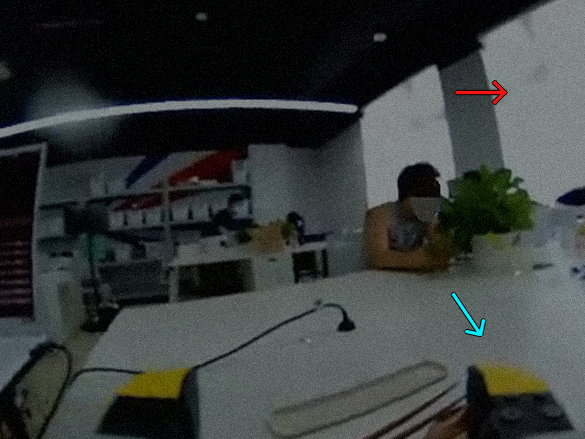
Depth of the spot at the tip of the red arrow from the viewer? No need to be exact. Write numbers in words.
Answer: two hundred twenty centimetres
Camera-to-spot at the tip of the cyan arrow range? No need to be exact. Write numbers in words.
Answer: forty-five centimetres
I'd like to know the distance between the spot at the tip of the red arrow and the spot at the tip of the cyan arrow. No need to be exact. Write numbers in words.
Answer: two hundred seventy centimetres
